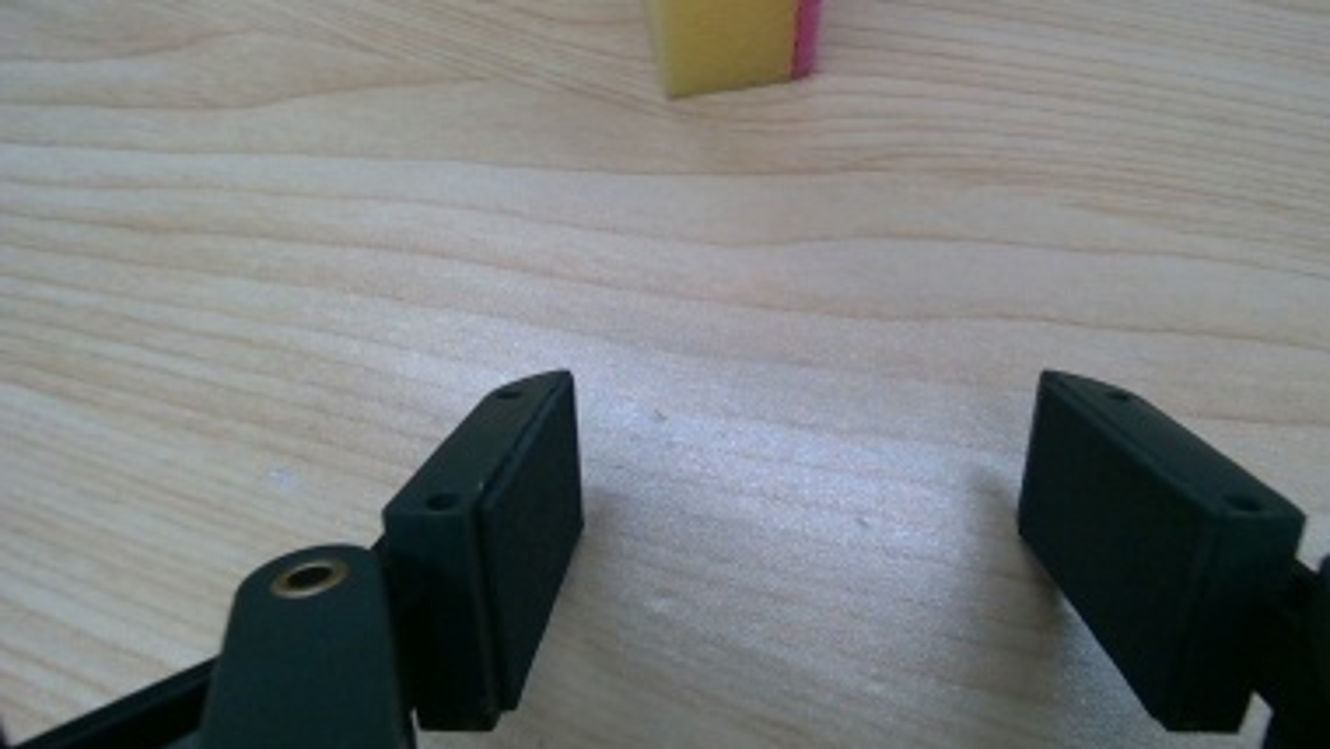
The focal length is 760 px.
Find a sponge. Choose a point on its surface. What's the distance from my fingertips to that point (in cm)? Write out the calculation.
Where the fingertips would meet: pixel (800, 457), depth ≈ 11.2 cm
Sponge: pixel (733, 33), depth ≈ 13.8 cm
Forward = object depth - fingertip depth = 13.8 - 11.2 = 2.6 cm
Right of the fingertips ≈ -1.0 cm
Down from the fingertips ≈ -7.5 cm
Straight-line distance = √(forward² + right² + down²) = √(2.6² + (-1.0)² + (-7.5)²) = 8.0 cm
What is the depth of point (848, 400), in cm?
11.7
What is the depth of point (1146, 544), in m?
0.07
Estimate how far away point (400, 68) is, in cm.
15.3
